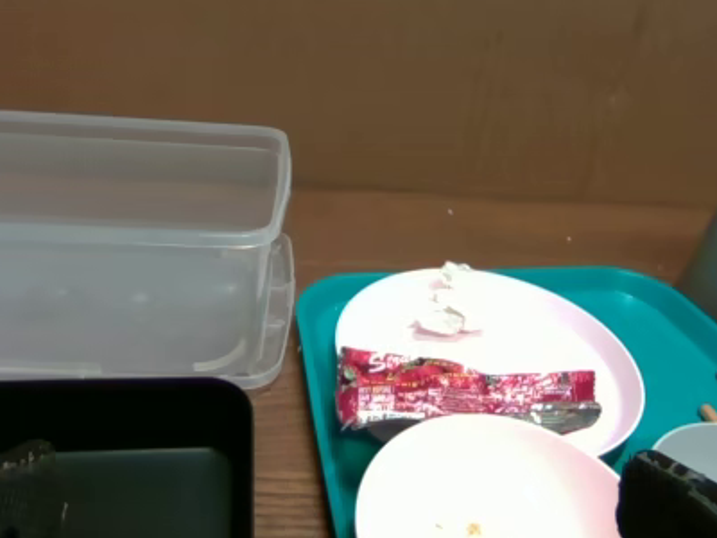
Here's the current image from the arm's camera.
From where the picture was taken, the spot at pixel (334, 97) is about 568 mm away.
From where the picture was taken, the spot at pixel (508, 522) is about 271 mm away.
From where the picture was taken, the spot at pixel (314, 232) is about 524 mm away.
